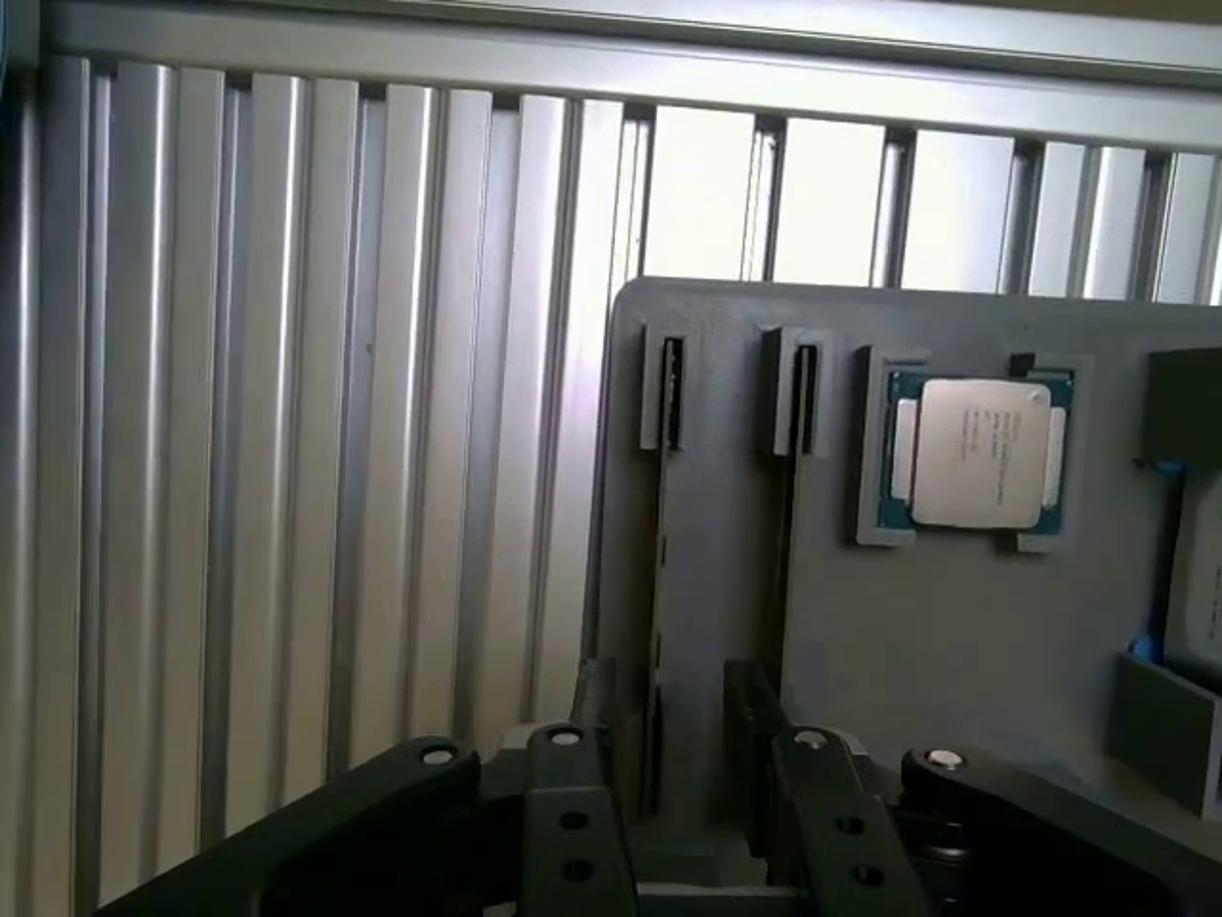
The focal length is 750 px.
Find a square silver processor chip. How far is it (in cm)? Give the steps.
Location: (982, 428)
Edges: (975, 528), (986, 382)
Size in pixels = √((986 − 975)² + (528 − 382)²) = 146 px
True size ≈ 4.2 cm
Distance = focal length × true size ÷ size in pixels = 750 × 4.2 ÷ 146 = 21.6 cm
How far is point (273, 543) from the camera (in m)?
0.234
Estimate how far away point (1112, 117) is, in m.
0.226
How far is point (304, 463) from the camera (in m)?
0.233
